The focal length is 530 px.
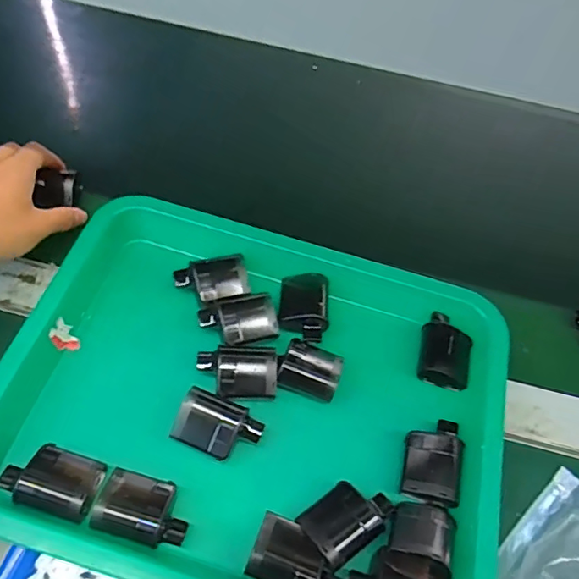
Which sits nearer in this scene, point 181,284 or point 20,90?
point 181,284

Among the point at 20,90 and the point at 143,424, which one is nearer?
the point at 143,424

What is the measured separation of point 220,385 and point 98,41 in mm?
1424

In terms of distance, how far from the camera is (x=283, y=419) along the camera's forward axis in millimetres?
374

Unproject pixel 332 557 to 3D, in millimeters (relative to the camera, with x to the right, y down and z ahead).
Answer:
(25, 156, 301)

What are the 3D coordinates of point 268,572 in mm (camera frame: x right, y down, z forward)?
(-12, 162, 294)

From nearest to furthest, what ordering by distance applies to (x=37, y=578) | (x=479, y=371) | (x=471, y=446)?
(x=37, y=578)
(x=471, y=446)
(x=479, y=371)

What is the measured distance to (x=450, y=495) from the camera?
337 mm

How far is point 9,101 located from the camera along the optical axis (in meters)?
1.325

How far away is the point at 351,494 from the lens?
0.328 metres

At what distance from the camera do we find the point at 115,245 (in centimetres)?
41.4

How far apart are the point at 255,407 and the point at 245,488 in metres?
0.057

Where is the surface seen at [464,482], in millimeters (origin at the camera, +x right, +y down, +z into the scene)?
(114, 126, 343)

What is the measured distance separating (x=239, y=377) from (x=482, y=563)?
0.185 metres

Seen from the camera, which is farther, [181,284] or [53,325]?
[181,284]

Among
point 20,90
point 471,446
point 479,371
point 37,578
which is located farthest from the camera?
point 20,90

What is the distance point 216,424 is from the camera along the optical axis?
13.24 inches

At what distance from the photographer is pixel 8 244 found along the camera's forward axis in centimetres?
39.5

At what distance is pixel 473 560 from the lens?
1.011 ft

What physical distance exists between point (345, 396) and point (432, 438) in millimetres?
66

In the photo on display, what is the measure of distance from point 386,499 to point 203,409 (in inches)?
5.12

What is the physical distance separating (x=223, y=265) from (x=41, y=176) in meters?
0.215

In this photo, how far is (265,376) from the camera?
0.362 m
